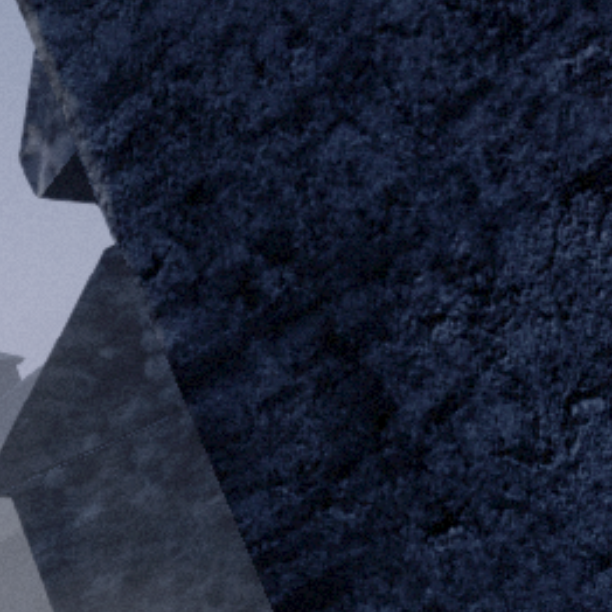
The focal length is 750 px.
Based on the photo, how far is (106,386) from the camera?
18.1ft

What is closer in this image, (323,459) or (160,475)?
(323,459)

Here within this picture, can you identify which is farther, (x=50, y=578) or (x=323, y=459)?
(x=50, y=578)

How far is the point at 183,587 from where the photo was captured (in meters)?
5.14

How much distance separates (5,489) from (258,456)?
13.3 ft

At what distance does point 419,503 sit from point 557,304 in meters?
0.53

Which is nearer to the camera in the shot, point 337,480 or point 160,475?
point 337,480

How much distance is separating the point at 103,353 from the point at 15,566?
22209 millimetres

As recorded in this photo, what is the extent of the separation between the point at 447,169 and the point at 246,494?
92 cm

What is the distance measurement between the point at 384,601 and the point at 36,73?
564 centimetres

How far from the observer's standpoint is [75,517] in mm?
5295

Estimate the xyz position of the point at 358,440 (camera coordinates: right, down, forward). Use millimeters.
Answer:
(129, 300, 1679)

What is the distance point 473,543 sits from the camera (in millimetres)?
1525

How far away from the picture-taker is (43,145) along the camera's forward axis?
620cm

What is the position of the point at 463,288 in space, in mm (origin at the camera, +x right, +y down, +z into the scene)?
(335, -36, 1521)

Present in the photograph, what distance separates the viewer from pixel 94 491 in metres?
5.33

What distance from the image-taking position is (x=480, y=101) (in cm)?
149

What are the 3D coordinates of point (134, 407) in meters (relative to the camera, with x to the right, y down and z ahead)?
(-1.13, 0.70, 5.49)

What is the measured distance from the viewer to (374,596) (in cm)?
167

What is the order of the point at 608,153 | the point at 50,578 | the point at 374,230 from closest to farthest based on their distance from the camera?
the point at 608,153 < the point at 374,230 < the point at 50,578

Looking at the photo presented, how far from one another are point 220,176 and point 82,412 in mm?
3934

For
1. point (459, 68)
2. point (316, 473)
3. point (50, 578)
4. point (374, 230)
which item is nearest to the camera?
point (459, 68)

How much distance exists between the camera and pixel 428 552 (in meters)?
1.59
